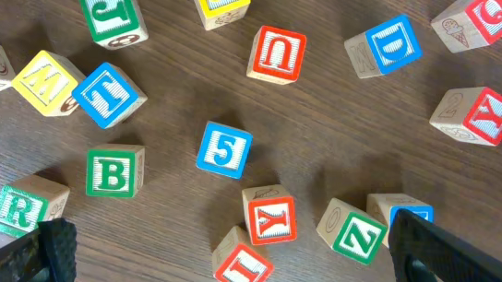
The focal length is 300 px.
<question>If the yellow block @ (45,81) is to end up where the wooden block @ (351,232) is now, must it go right or left in the camera view?</question>
<answer>Right.</answer>
<question>If the photo were rotated 90 degrees clockwise, which would be further left: the green block @ (115,159) or the wooden block @ (351,232)?</question>
<answer>The wooden block.</answer>
<question>A mislabeled point sits on the yellow block @ (45,81) although it was supposed to mark the wooden block @ (351,232). Is the mistake an offset to the left or right?</question>
<answer>Left.</answer>
